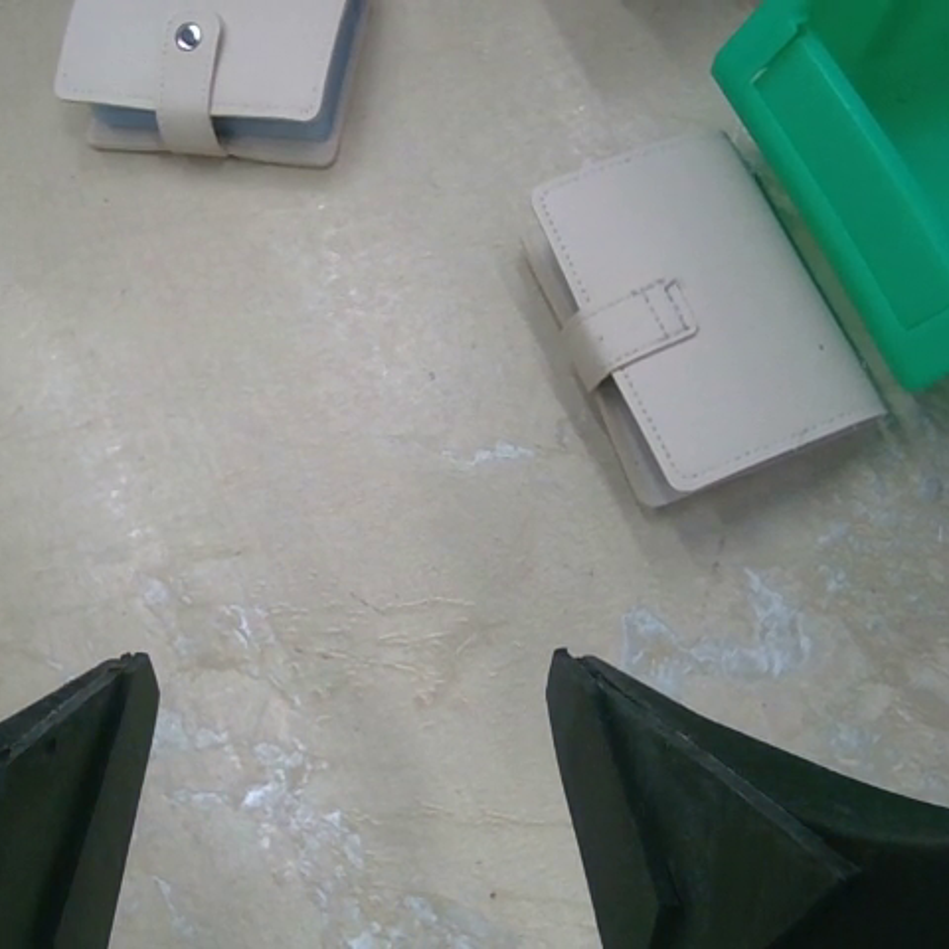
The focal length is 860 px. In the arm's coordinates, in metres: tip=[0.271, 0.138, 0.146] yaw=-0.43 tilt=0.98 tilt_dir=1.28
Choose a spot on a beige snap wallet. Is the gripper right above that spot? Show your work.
Beige snap wallet: at (712, 354)
Where the gripper would land: (435, 690)
Gap right in the picture: about 0.088 m
Gap up in the picture: about 0.094 m
Picture right, in the arm's axes = (cos(yaw), sin(yaw)) = (cos(-0.43), sin(-0.43)) = (0.909, -0.417)
Picture up, in the arm's axes = (-sin(yaw), cos(yaw)) = (0.417, 0.909)
Move = gap right * picture right + gap up * picture up = 0.088 * (0.909, -0.417) + 0.094 * (0.417, 0.909) = (0.119, 0.049) m
Target = tip + move = (0.271, 0.138) + (0.119, 0.049) = (0.390, 0.187) m
Length of the move = sqrt(0.119^2 + 0.049^2) = 0.129 m
Lined up (within 0.02 m)? 0.129 >= 0.02, so no
